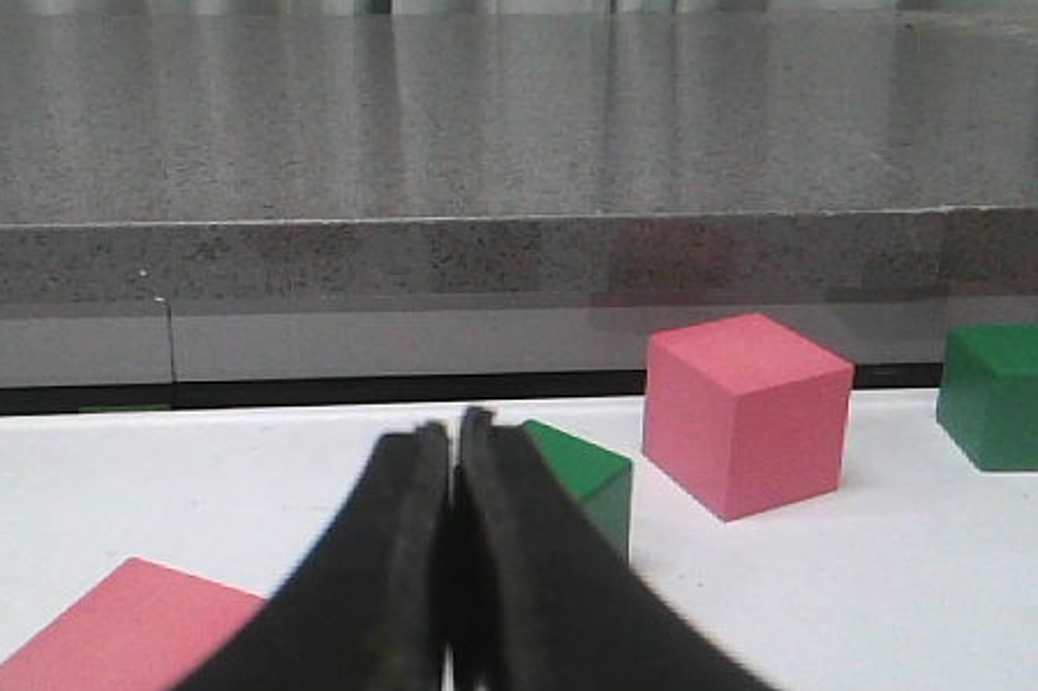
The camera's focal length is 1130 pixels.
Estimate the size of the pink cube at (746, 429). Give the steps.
Physical size ≈ 9.2 cm
Edge pixels: (741, 517), (753, 314)
Size in pixels = √((753 - 741)² + (517 - 314)²) = 203 px
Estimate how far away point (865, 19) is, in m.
1.100
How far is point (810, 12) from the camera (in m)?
1.147
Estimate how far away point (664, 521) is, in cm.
47.2
